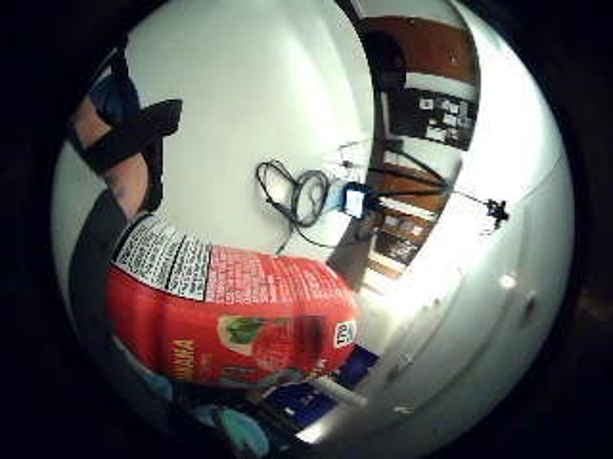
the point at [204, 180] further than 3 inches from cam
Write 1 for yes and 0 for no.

1

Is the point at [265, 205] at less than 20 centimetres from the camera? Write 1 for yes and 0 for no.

0

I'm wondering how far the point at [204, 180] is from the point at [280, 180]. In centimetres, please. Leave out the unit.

15.7

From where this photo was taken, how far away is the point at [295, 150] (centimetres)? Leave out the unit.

30.9

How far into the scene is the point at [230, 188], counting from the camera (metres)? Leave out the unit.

0.227

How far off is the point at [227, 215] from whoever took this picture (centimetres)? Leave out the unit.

23.7

